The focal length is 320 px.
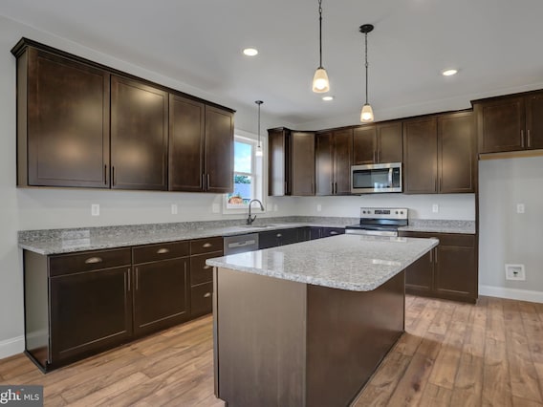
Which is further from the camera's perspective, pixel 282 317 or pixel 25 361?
pixel 25 361

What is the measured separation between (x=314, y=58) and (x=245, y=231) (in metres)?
2.01

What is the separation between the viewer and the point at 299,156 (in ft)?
16.9

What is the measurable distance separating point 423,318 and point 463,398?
1433 millimetres

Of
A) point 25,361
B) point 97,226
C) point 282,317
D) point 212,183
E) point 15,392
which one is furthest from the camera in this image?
point 212,183

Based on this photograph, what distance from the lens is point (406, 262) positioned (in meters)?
1.71

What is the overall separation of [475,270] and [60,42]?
4814mm

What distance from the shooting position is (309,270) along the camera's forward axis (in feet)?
4.89

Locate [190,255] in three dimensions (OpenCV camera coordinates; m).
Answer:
(-0.79, 0.51, 3.18)

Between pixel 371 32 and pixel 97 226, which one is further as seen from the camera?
pixel 97 226

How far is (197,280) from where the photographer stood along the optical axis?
3.27m

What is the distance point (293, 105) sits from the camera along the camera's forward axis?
466cm

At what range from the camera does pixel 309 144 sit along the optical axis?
5137mm

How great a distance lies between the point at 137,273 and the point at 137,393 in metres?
0.96

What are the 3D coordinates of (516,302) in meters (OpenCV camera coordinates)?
(2.99, 1.20, 3.79)

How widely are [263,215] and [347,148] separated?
1656 millimetres

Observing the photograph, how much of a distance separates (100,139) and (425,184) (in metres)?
3.75

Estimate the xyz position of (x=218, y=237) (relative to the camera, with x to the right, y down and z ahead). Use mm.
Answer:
(-567, 365, 3471)

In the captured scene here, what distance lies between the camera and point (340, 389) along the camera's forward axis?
5.79ft

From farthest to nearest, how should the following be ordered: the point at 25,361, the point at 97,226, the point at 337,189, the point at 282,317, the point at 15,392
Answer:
the point at 337,189 > the point at 97,226 > the point at 25,361 > the point at 15,392 > the point at 282,317

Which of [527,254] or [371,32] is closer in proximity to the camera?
[371,32]

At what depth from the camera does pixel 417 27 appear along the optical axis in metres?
2.54

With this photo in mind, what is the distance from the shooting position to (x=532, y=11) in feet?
7.51
